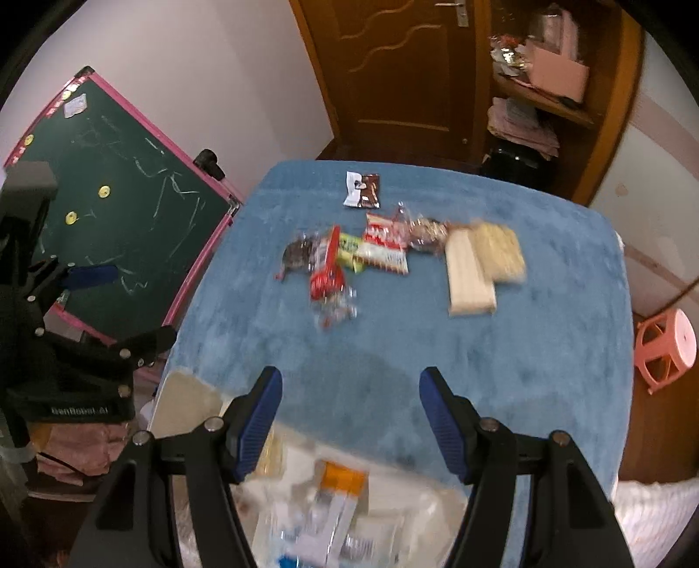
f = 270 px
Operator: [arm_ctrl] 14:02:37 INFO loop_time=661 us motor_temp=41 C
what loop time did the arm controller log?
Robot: 661 us
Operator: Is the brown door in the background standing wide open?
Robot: No, the door looks shut.
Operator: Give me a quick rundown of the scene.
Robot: Two black gripper fingers reach over a blue-topped table scattered with small wrapped snacks and a couple of pale, blocky items. A pale open container with more packets sits at the near edge. Around the table are a green chalkboard with a pink frame, a brown door, wooden shelves and a small pink stool.
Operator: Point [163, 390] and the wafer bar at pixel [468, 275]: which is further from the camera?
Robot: The wafer bar at pixel [468, 275].
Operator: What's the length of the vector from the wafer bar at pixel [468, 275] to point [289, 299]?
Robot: 0.225m.
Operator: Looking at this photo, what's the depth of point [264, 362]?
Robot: 0.313m.
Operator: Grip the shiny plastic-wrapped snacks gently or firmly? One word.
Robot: Gently
